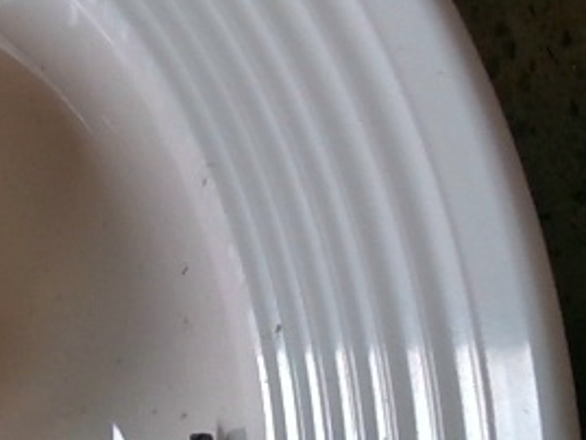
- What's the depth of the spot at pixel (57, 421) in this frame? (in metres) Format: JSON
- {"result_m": 0.12}
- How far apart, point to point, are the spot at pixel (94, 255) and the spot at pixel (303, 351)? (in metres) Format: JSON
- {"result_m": 0.04}
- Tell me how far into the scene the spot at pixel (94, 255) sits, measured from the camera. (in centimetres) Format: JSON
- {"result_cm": 11}
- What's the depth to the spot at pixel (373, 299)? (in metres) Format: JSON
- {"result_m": 0.08}
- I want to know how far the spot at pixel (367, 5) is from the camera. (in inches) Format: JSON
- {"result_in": 3}
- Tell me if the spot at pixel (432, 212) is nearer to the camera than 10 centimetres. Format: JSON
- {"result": true}
